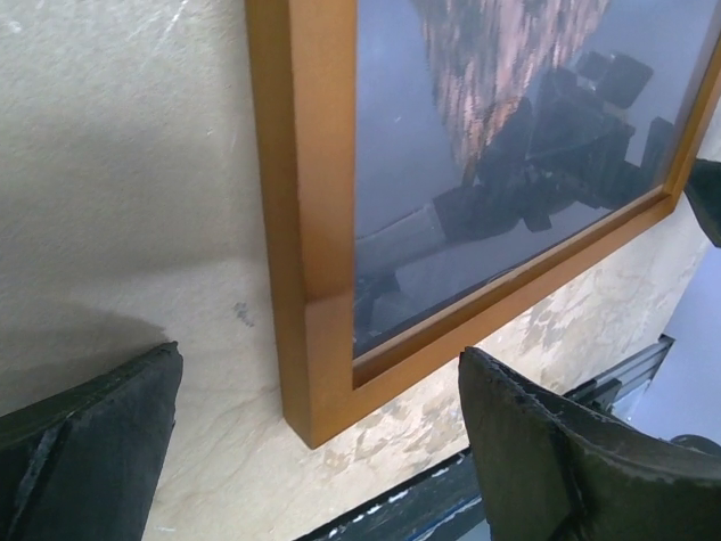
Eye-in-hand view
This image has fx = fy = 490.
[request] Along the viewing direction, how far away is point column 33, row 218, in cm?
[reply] roughly 10.6cm
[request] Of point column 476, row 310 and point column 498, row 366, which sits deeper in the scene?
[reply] point column 476, row 310
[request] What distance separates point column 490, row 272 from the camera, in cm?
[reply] roughly 24.6cm
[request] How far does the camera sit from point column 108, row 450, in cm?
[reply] roughly 9.8cm
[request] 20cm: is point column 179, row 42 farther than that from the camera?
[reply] no
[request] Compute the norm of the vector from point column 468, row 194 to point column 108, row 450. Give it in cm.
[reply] roughly 16.0cm
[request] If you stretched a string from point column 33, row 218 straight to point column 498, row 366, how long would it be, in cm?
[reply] roughly 11.5cm
